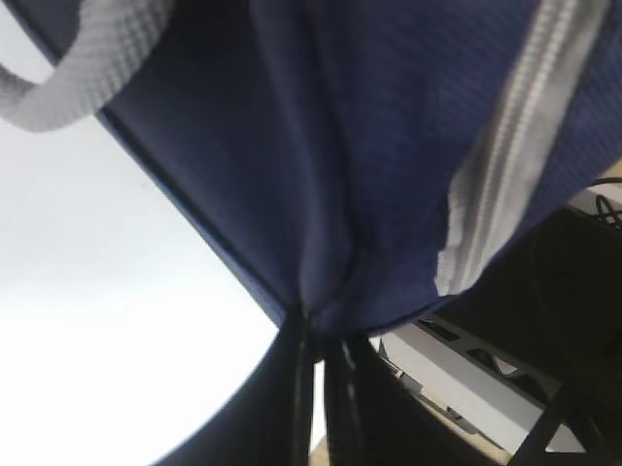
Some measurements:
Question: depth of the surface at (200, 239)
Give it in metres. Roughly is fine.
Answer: about 0.28 metres

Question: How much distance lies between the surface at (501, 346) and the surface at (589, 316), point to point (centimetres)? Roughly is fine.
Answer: about 12 centimetres

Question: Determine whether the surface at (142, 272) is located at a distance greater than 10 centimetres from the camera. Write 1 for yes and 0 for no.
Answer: 1

